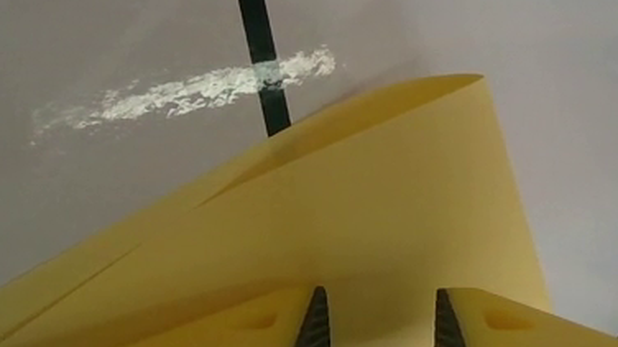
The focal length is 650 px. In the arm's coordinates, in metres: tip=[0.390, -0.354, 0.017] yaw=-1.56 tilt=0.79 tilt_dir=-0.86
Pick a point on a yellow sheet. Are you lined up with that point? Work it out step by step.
Yellow sheet: at (383, 201)
Going straight down, the gripper lands at: (353, 305)
Offset right in the picture: about 0.005 m
Offset up in the picture: about 0.015 m
Picture right, in the arm's axes = (cos(yaw), sin(yaw)) = (cos(-1.56), sin(-1.56)) = (0.011, -1.000)
Picture up, in the arm's axes = (-sin(yaw), cos(yaw)) = (1.000, 0.011)
Move = offset right * picture right + offset up * picture up = 0.005 * (0.011, -1.000) + 0.015 * (1.000, 0.011) = (0.015, -0.005) m
New position = tip + move = (0.390, -0.354) + (0.015, -0.005) = (0.405, -0.359) m
Length of the move = sqrt(0.015^2 + (-0.005)^2) = 0.016 m
Lined up (within 0.02 m)? 0.016 < 0.02, so yes
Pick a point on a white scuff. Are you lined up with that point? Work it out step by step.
White scuff: at (216, 89)
Going straight down, the gripper lands at: (353, 305)
Offset right in the picture: about -0.023 m
Offset up in the picture: about 0.033 m
Picture right, in the arm's axes = (cos(yaw), sin(yaw)) = (cos(-1.56), sin(-1.56)) = (0.011, -1.000)
Picture up, in the arm's axes = (-sin(yaw), cos(yaw)) = (1.000, 0.011)
Move = offset right * picture right + offset up * picture up = -0.023 * (0.011, -1.000) + 0.033 * (1.000, 0.011) = (0.033, 0.023) m
New position = tip + move = (0.390, -0.354) + (0.033, 0.023) = (0.423, -0.331) m
Length of the move = sqrt(0.033^2 + 0.023^2) = 0.040 m
Lined up (within 0.02 m)? 0.040 >= 0.02, so no
